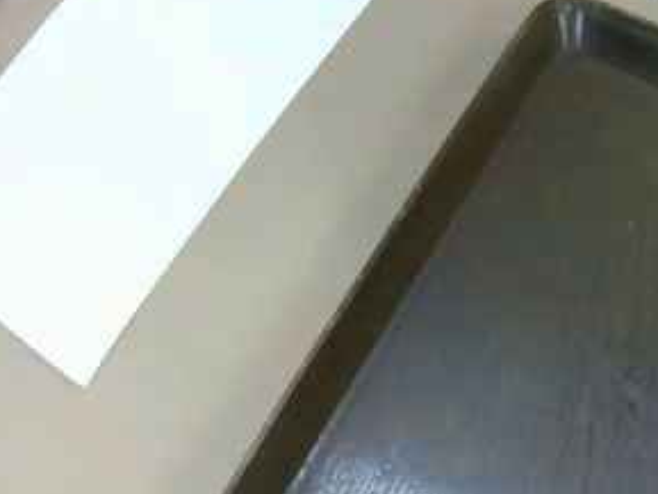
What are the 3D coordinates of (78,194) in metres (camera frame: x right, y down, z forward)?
(-0.158, -0.033, 0.503)

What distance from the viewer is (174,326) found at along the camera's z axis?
45.3cm

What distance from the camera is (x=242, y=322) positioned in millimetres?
445

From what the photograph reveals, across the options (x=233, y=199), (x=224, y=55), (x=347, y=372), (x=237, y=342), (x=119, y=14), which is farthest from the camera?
(x=119, y=14)

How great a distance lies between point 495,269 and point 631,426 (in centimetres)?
10.8

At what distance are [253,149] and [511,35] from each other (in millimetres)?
170

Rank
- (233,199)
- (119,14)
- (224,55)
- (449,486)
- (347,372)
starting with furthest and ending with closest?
(119,14), (224,55), (233,199), (347,372), (449,486)

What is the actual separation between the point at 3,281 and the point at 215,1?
230 millimetres

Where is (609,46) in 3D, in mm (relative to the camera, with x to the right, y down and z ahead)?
(160, -119, 451)

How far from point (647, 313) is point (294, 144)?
8.75 inches

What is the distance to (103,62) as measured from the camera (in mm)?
541

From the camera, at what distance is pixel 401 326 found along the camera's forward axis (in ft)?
1.377

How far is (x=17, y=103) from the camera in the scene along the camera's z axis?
54.6 centimetres

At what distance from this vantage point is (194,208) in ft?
1.574

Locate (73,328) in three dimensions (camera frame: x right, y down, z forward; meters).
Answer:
(-0.151, 0.046, 0.467)

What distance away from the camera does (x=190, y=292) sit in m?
0.459

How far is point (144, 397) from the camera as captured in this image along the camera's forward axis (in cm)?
44.1

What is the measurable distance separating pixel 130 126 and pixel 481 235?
0.236 m

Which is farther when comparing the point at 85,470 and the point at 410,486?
the point at 85,470

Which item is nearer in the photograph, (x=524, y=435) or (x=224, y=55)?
(x=524, y=435)

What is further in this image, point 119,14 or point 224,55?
point 119,14

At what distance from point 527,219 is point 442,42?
0.132m

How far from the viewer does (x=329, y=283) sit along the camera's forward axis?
17.45 inches
